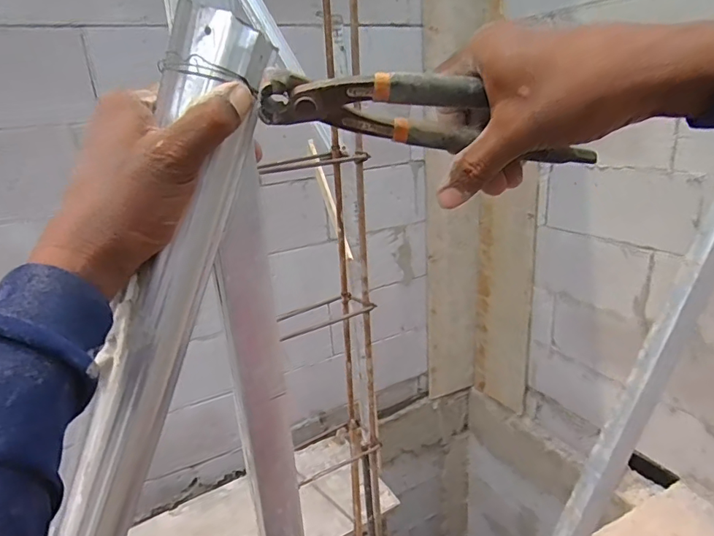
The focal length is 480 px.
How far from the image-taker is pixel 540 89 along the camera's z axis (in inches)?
9.89

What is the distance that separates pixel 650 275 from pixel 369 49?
98.5 centimetres

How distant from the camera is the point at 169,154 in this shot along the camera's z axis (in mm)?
251

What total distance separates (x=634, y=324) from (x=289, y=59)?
1.058m

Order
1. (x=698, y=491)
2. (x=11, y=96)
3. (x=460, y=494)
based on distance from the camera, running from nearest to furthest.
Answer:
(x=11, y=96) < (x=698, y=491) < (x=460, y=494)

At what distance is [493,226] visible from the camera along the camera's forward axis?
5.279 ft

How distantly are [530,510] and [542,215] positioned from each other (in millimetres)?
1065

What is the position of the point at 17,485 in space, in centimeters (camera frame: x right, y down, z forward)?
(-13.3, 8.5, 18.9)

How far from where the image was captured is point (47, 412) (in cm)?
20.7

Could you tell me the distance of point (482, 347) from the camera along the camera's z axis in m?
1.745

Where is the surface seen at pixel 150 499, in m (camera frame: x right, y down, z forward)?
(-0.598, 0.670, 1.392)

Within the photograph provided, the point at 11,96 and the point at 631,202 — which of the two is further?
the point at 631,202

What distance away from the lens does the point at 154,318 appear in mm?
291

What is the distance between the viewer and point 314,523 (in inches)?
41.50

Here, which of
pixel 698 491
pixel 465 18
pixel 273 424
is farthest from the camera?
pixel 465 18

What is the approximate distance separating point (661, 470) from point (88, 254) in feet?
5.358

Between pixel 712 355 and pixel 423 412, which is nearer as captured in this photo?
pixel 712 355

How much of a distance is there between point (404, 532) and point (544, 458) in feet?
2.152

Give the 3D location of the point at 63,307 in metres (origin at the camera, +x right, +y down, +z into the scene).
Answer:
(-0.136, 0.018, 0.223)

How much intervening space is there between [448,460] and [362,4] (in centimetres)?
160.7

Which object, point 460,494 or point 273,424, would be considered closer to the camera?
point 273,424

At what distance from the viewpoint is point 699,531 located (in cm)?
109.9

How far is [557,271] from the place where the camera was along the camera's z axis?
1.450 metres
